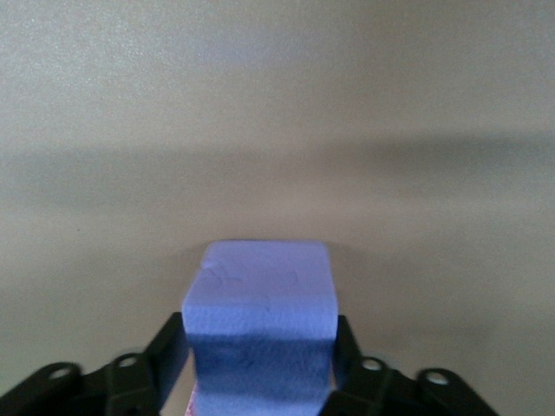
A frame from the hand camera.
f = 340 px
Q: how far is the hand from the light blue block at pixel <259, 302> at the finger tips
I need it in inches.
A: Approx. 2 in
